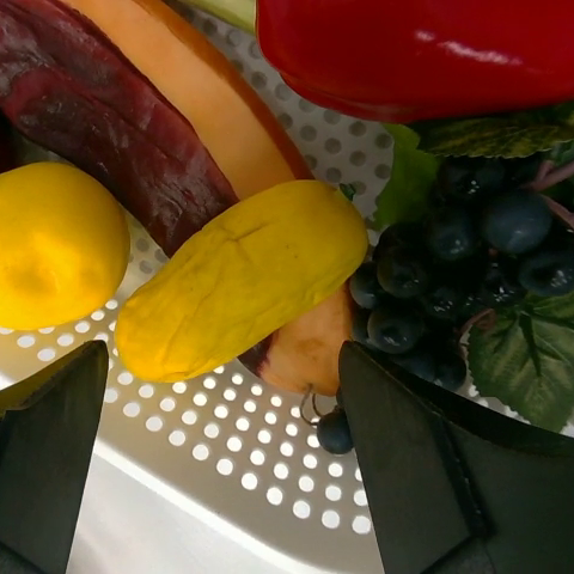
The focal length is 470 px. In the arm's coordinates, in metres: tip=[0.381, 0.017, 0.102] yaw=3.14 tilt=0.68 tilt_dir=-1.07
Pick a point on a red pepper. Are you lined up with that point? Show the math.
Red pepper: pixel (383, 60)
Where the gripper would land if it went straight down: (242, 331)
Error right in the picture ≈ 0.043 m
Error up in the picture ≈ 0.081 m
Picture right, in the arm's axes = (cos(yaw), sin(yaw)) = (cos(3.14), sin(3.14)) = (-1.000, 0.002)
Picture up, in the arm's axes = (-sin(yaw), cos(yaw)) = (-0.002, -1.000)
Move = error right * picture right + error up * picture up = 0.043 * (-1.000, 0.002) + 0.081 * (-0.002, -1.000) = (-0.043, -0.081) m
Target = tip + move = (0.381, 0.017) + (-0.043, -0.081) = (0.338, -0.064) m
Distance to move = sqrt((-0.043)^2 + (-0.081)^2) = 0.092 m
Lined up (within 0.02 m)? 0.092 >= 0.02, so no
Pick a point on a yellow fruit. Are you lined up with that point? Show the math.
Yellow fruit: pixel (32, 251)
Where the gripper would land if it went straight down: (242, 331)
Error right in the picture ≈ -0.082 m
Error up in the picture ≈ 0.026 m
Picture right, in the arm's axes = (cos(yaw), sin(yaw)) = (cos(3.14), sin(3.14)) = (-1.000, 0.002)
Picture up, in the arm's axes = (-sin(yaw), cos(yaw)) = (-0.002, -1.000)
Move = error right * picture right + error up * picture up = -0.082 * (-1.000, 0.002) + 0.026 * (-0.002, -1.000) = (0.082, -0.026) m
Target = tip + move = (0.381, 0.017) + (0.082, -0.026) = (0.463, -0.009) m
Distance to move = sqrt(0.082^2 + (-0.026)^2) = 0.086 m
Lined up (within 0.02 m)? 0.086 >= 0.02, so no
